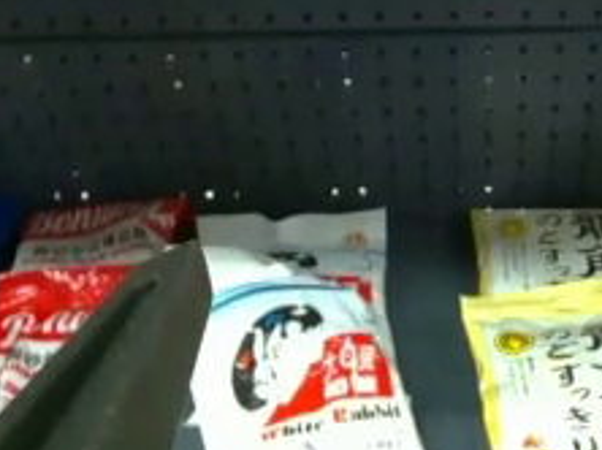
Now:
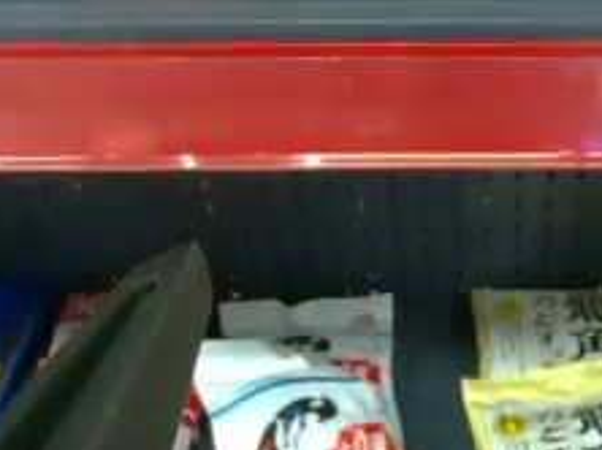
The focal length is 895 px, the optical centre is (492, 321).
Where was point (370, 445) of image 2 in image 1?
[358, 356]
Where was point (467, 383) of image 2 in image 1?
[466, 301]
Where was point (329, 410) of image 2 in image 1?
[313, 319]
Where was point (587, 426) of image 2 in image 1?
[598, 343]
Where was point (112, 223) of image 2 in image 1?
[79, 130]
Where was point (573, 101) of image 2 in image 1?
out of view
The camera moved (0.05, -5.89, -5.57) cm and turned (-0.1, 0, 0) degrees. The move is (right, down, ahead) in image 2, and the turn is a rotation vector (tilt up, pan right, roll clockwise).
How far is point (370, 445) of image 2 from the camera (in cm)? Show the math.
Match in image 1: (358, 356)
Lens distortion: small
With the camera's turn undone = (358, 356) rotated by (0.1, 0, 0) degrees = (358, 354)
Shift in y = 354 - 445 = -91 px
Pixels from centre = 354 - 321 = 33 px
Depth = (focal length × move down - pixels from centre × move ahead) / shift = (895 × (-5.89) - 33 × (-5.57)) / (-91) = (-5271.55 - (-183.81)) / (-91) = -5087.74 / (-91) = 55.9 cm
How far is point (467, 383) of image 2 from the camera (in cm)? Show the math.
Match in image 1: (466, 301)
Lens distortion: small
With the camera's turn undone = (466, 301) rotated by (0.1, 0, 0) degrees = (466, 299)
Shift in y = 299 - 383 = -84 px
Pixels from centre = 299 - 321 = -22 px
Depth = (focal length × move down - pixels from centre × move ahead) / shift = (895 × (-5.89) - (-22) × (-5.57)) / (-84) = (-5271.55 - 122.54) / (-84) = -5394.09 / (-84) = 64.2 cm
